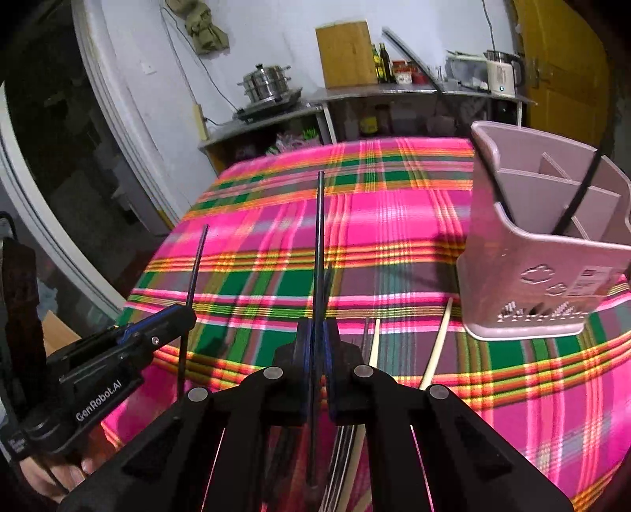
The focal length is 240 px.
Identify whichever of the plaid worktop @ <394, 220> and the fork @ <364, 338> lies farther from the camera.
The plaid worktop, it's more distant.
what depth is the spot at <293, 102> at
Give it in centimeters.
107.0 centimeters or so.
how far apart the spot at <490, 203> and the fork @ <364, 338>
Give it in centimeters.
Looks like 14.1 centimeters.
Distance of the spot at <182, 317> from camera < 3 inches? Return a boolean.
False
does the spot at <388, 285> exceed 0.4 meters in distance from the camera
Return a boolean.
False
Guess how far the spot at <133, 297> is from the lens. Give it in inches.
About 12.5 inches.
